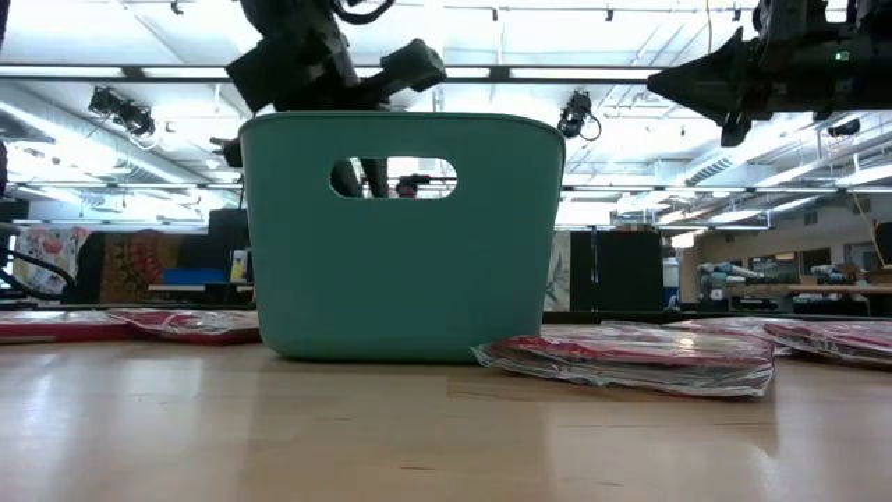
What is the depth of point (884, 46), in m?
0.343
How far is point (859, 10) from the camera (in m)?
0.375
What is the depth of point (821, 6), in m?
0.361
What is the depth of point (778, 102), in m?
0.378
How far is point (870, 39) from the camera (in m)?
0.349
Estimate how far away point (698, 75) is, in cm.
40.0
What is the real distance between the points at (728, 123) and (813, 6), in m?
0.132
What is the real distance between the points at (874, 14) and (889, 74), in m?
0.065
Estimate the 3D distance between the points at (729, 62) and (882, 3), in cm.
11.1
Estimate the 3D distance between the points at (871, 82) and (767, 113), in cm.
6.8
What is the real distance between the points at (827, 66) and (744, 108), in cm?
6.8
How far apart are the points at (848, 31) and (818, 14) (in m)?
0.026
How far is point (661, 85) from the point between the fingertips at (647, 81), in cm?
1.8
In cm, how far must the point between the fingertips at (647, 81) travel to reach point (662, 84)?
1.8
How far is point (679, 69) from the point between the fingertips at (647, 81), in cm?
2.9
